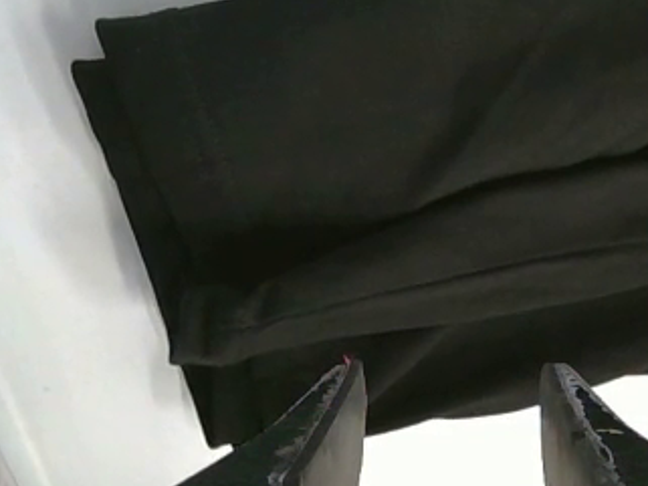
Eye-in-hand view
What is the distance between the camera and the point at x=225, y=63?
8.5 inches.

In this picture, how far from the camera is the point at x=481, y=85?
8.7 inches.

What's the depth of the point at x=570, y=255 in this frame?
10.1 inches.

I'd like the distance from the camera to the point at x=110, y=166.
9.0 inches.

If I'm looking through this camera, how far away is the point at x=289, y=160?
9.0 inches.

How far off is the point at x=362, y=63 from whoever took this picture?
8.6 inches.

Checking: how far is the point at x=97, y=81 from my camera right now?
8.5 inches.

